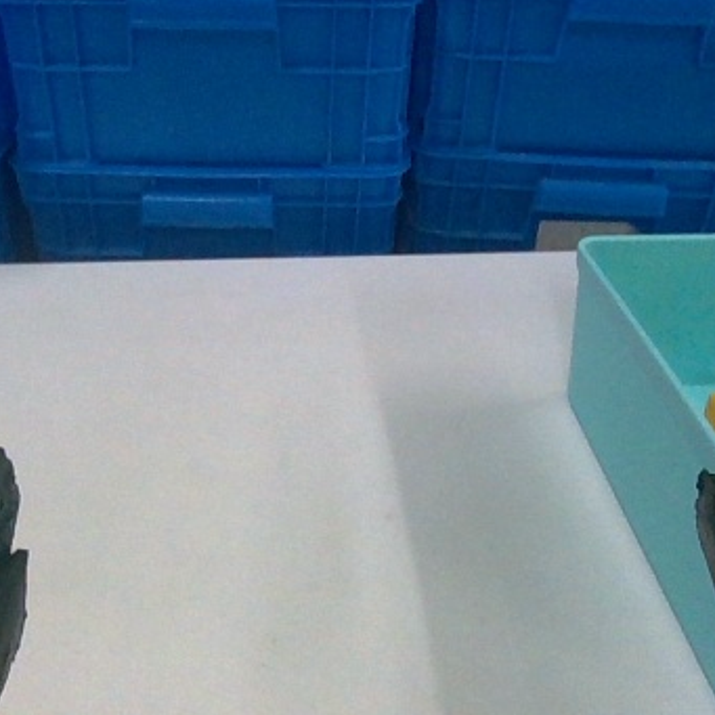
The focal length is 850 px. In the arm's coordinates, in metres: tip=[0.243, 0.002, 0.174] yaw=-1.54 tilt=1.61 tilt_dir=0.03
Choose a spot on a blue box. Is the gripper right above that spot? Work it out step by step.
Blue box: pixel (634, 376)
Spot straight below the gripper: below the image
Gap right in the image ~ 0.145 m
Gap up in the image ~ 0.239 m
Image right, in the arm's axes = (cos(yaw), sin(yaw)) = (cos(-1.54), sin(-1.54)) = (0.031, -1.000)
Image up, in the arm's axes = (-sin(yaw), cos(yaw)) = (1.000, 0.031)
Move = gap right * image right + gap up * image up = 0.145 * (0.031, -1.000) + 0.239 * (1.000, 0.031) = (0.243, -0.138) m
New position = tip + move = (0.243, 0.002) + (0.243, -0.138) = (0.486, -0.136) m
Distance to move = sqrt(0.243**2 + (-0.138)**2) = 0.279 m
Lined up (within 0.02 m)? 0.279 >= 0.02, so no
